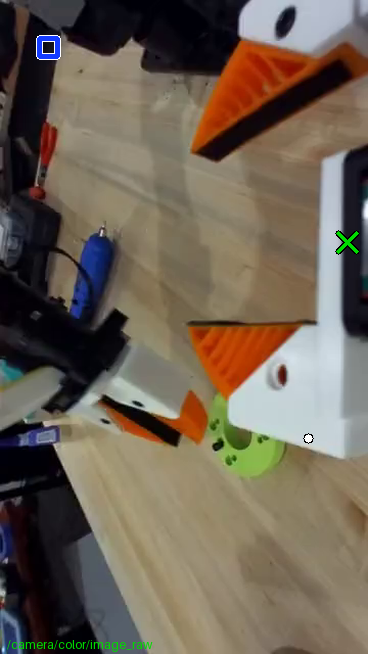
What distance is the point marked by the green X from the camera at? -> approx. 82 mm
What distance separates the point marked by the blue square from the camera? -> approx. 828 mm
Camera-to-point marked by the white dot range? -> approx. 100 mm
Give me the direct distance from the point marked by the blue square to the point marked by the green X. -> approx. 1023 mm
